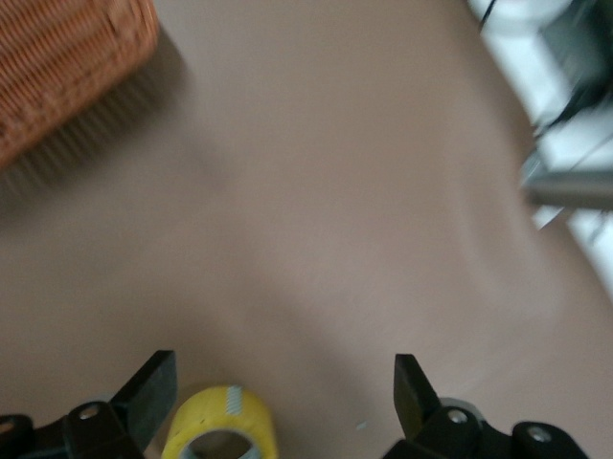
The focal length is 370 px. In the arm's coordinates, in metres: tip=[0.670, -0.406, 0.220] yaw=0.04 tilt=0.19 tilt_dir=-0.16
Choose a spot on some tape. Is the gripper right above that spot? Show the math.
Tape: at (224, 423)
Spot straight below the gripper: (260, 267)
Offset right in the image ~ -0.040 m
Offset up in the image ~ -0.136 m
Image right, in the arm's axes = (cos(yaw), sin(yaw)) = (cos(0.04), sin(0.04)) = (0.999, 0.040)
Image up, in the arm's axes = (-sin(yaw), cos(yaw)) = (-0.040, 0.999)
Move = offset right * image right + offset up * image up = -0.040 * (0.999, 0.040) + (-0.136) * (-0.040, 0.999) = (-0.035, -0.137) m
Target = tip + move = (0.670, -0.406) + (-0.035, -0.137) = (0.635, -0.543) m
Length of the move = sqrt((-0.035)**2 + (-0.137)**2) = 0.141 m
Lined up (within 0.02 m)? 0.141 >= 0.02, so no
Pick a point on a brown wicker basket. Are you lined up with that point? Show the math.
Brown wicker basket: at (67, 50)
Spot straight below the gripper: (260, 267)
Offset right in the image ~ -0.160 m
Offset up in the image ~ 0.204 m
Image right, in the arm's axes = (cos(yaw), sin(yaw)) = (cos(0.04), sin(0.04)) = (0.999, 0.040)
Image up, in the arm's axes = (-sin(yaw), cos(yaw)) = (-0.040, 0.999)
Move = offset right * image right + offset up * image up = -0.160 * (0.999, 0.040) + 0.204 * (-0.040, 0.999) = (-0.168, 0.197) m
Target = tip + move = (0.670, -0.406) + (-0.168, 0.197) = (0.502, -0.209) m
Length of the move = sqrt((-0.168)**2 + 0.197**2) = 0.259 m
Lined up (within 0.02 m)? 0.259 >= 0.02, so no
